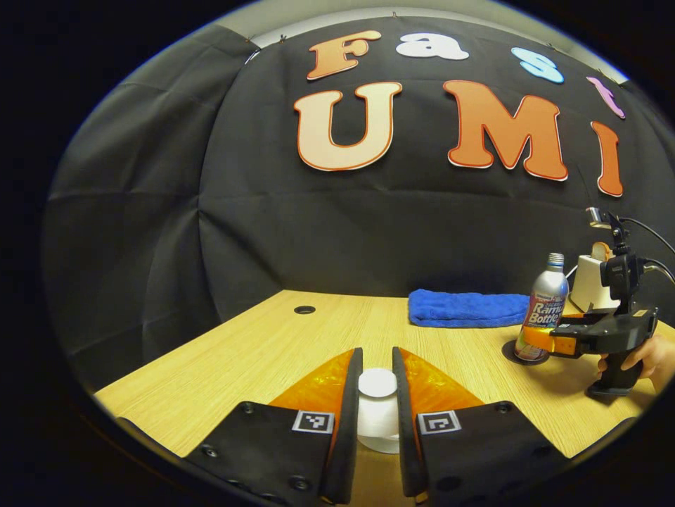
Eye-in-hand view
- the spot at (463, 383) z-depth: 0.22 m.
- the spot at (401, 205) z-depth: 0.54 m.
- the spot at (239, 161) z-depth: 0.60 m.
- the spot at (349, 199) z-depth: 0.58 m.
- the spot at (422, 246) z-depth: 0.55 m.
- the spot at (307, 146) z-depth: 0.57 m.
